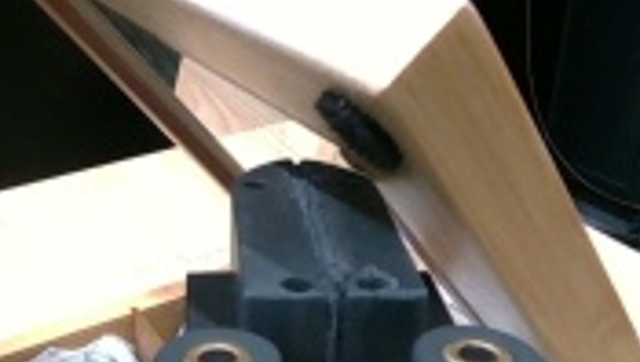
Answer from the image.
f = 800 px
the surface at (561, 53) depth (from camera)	158.8 centimetres.
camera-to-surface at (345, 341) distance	8.1 centimetres.
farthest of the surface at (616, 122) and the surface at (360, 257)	The surface at (616, 122).
